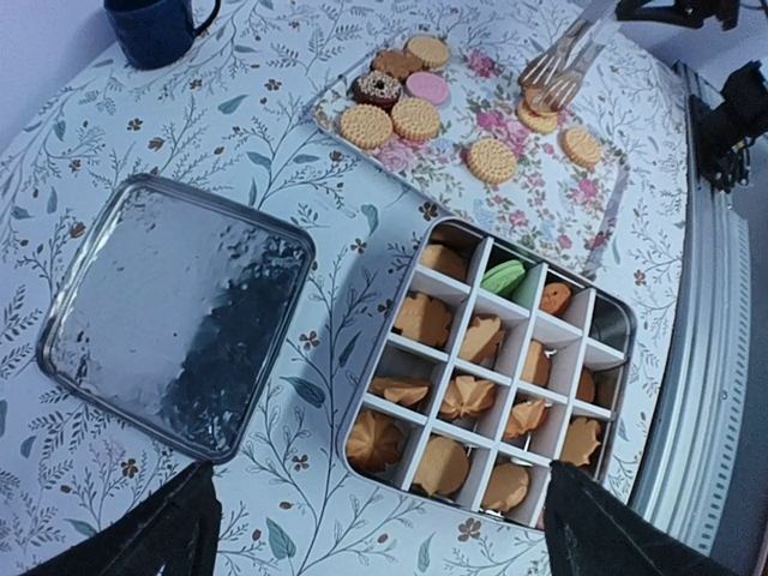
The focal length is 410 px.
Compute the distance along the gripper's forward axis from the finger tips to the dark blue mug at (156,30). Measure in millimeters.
The dark blue mug at (156,30): 319 mm.
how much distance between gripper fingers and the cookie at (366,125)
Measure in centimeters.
About 31.3 cm from the cookie at (366,125).
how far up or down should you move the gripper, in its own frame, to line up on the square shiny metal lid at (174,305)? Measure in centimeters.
It's 4.8 cm down in the gripper's frame.
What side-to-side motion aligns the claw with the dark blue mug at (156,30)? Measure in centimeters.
Probably 22.0 cm to the left.
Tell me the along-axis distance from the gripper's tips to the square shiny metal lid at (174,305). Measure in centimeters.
About 18.1 cm.
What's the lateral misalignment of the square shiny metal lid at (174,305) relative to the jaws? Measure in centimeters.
Approximately 15.4 cm to the left.
